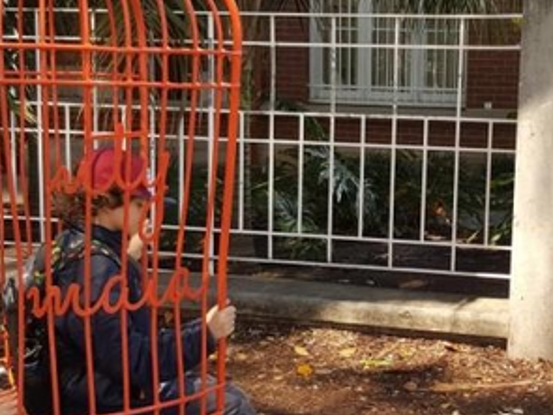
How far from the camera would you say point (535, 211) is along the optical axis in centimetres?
549

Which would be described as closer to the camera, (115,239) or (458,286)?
(115,239)

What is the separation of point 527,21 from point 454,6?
342 cm

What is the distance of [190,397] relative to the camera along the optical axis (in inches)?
128

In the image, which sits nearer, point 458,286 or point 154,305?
point 154,305

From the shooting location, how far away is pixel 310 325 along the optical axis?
638 centimetres

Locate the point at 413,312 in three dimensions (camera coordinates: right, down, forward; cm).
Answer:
(74, 57, 604)

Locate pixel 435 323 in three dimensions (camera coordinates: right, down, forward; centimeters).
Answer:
(85, 62, 600)

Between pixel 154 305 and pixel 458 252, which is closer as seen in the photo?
pixel 154 305

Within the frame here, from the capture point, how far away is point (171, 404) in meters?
3.16

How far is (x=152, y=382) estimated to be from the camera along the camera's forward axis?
322 centimetres

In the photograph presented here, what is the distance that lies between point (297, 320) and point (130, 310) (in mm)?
3283

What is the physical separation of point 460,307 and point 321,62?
671 cm

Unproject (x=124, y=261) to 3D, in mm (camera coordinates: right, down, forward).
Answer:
(-408, 151, 3162)

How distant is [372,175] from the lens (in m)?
8.69

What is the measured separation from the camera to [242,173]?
22.9 ft

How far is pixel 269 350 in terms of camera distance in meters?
6.08

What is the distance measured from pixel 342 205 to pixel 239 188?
146cm

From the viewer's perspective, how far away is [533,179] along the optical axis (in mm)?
5481

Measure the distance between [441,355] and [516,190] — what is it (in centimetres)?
97

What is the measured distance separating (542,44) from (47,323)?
314cm
